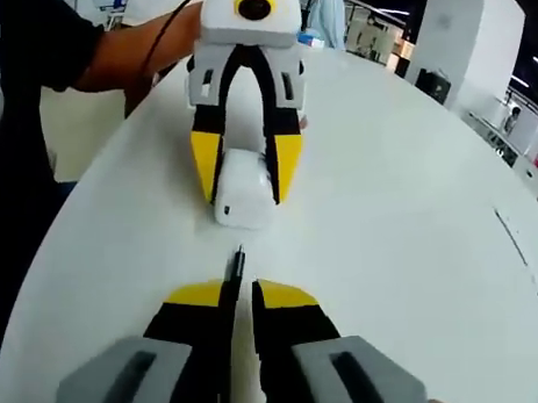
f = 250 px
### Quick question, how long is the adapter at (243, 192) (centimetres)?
about 5.6cm

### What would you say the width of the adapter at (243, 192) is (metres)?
about 0.037m

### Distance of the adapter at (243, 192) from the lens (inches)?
about 6.4in

